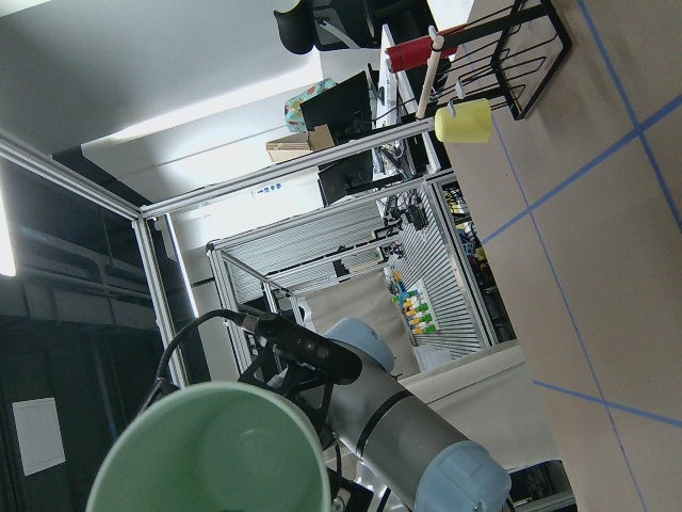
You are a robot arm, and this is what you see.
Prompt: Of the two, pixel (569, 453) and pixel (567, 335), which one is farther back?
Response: pixel (569, 453)

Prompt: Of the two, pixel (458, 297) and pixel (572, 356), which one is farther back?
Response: pixel (458, 297)

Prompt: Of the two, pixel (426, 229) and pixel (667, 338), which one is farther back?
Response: pixel (426, 229)

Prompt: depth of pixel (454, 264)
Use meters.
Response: 2.02

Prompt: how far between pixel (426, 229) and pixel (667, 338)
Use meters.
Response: 1.65

